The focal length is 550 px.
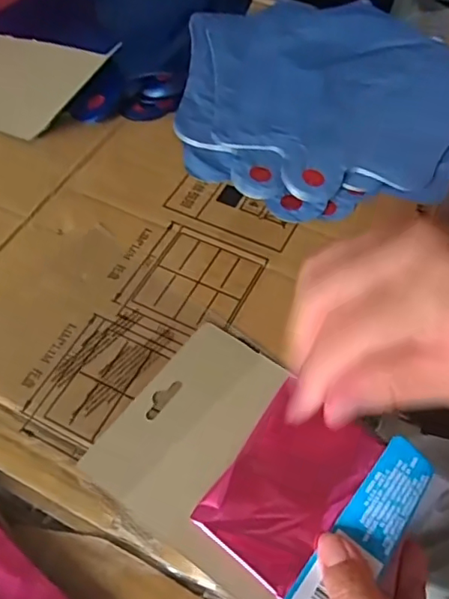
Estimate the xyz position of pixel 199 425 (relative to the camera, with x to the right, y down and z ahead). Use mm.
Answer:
(-14, 68, 292)

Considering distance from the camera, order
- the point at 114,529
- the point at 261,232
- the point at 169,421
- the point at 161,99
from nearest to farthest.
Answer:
the point at 114,529 < the point at 169,421 < the point at 261,232 < the point at 161,99

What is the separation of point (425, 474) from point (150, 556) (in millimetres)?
146

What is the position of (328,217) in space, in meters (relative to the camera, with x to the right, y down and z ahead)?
(0.071, -0.056, 0.387)

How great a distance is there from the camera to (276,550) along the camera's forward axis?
0.832 ft

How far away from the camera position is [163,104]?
448 millimetres

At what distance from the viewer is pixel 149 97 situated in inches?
17.75

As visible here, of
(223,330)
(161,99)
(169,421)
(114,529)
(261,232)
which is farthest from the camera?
(161,99)

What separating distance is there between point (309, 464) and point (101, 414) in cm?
11.3

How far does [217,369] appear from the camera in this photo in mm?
312

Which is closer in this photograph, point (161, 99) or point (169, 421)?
point (169, 421)

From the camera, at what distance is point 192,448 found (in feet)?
0.93

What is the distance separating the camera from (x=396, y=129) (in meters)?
0.44

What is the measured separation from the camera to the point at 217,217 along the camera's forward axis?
1.258 ft

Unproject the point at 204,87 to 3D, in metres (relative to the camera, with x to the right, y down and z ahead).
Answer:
(-0.017, -0.171, 0.454)

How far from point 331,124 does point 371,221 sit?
9.3 cm

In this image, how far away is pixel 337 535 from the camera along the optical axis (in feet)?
0.84

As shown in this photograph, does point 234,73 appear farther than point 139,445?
Yes

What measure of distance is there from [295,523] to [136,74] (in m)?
0.37

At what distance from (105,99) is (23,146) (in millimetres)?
74

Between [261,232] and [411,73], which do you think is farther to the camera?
[411,73]

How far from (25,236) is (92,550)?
21.1cm

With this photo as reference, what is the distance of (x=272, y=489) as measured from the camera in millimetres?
266
